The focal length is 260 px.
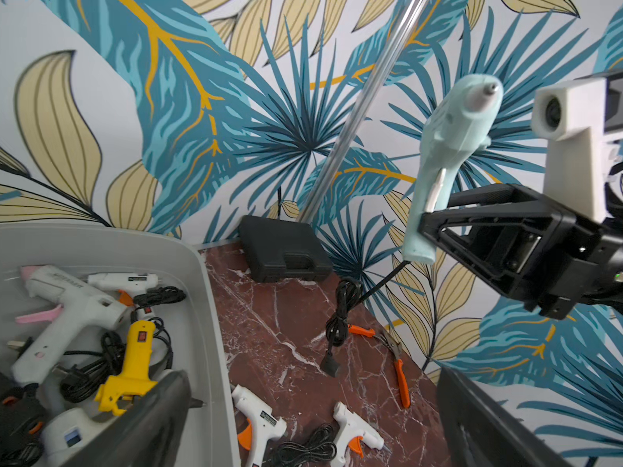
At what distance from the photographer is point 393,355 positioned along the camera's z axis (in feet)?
2.29

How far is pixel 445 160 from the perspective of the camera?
164mm

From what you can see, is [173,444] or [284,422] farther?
[284,422]

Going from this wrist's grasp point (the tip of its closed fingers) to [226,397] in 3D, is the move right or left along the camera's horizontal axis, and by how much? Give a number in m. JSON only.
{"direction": "left", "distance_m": 0.114}

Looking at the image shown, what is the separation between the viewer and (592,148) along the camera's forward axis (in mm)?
163

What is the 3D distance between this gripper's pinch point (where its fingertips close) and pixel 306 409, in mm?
472

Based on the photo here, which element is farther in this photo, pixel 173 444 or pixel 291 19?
pixel 291 19

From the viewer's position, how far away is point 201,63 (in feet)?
1.41

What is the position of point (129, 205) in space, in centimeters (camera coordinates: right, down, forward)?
(-34.3, -5.0, 49.5)

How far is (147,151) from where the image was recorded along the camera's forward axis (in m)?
0.46

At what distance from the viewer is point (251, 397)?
0.44m

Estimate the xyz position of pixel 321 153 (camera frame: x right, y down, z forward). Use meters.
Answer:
(0.032, -0.233, 0.810)

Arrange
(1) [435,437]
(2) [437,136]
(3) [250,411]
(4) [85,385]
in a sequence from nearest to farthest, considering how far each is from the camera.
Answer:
1. (2) [437,136]
2. (4) [85,385]
3. (3) [250,411]
4. (1) [435,437]

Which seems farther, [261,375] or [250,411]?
[261,375]

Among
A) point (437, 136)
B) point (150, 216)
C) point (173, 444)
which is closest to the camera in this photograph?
point (173, 444)

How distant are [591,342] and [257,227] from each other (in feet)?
2.52

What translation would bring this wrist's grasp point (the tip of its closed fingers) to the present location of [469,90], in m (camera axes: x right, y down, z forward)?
(0.077, -0.116, 0.032)

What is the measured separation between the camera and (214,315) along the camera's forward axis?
433 millimetres

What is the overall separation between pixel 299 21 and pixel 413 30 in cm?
34.1

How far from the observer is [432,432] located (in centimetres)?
58.3

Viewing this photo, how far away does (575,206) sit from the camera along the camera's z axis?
18.1cm

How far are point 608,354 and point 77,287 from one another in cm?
96.8

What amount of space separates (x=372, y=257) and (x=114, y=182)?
66.1 centimetres

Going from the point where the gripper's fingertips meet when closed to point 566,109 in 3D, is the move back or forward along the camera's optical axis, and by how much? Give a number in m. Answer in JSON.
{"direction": "forward", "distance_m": 0.064}

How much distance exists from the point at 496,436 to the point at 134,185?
0.57 meters

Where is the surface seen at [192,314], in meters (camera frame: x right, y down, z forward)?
(-0.221, 0.140, 0.487)

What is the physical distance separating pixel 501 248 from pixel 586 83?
104 mm
